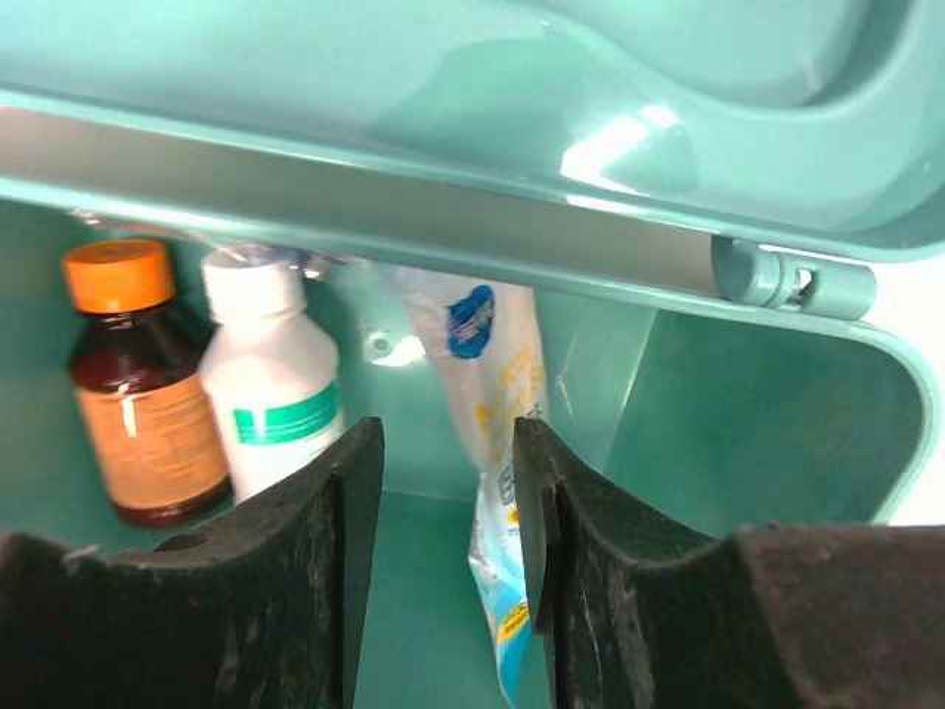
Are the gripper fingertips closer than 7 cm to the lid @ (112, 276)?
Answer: No
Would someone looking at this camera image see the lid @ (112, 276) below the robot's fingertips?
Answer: No
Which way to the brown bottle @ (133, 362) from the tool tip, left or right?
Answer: Left
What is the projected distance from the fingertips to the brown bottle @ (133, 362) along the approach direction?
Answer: 0.039 m
